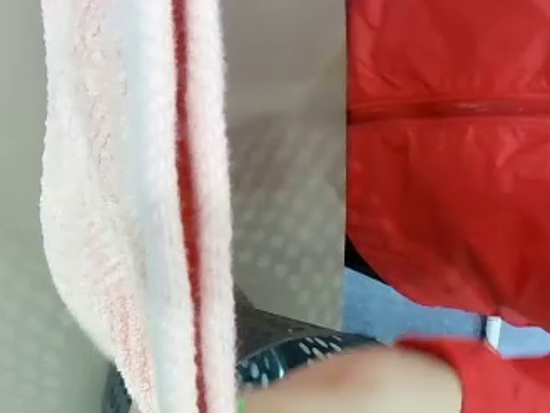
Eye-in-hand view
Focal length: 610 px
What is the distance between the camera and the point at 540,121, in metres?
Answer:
Roughly 0.407 m from the viewpoint.
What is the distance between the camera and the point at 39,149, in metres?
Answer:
Roughly 0.463 m from the viewpoint.
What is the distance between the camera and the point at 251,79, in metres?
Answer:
Roughly 0.541 m from the viewpoint.
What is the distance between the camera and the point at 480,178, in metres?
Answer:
Roughly 0.455 m from the viewpoint.
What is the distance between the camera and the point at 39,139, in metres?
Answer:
Roughly 0.462 m from the viewpoint.
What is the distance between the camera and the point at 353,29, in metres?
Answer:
Roughly 0.578 m from the viewpoint.
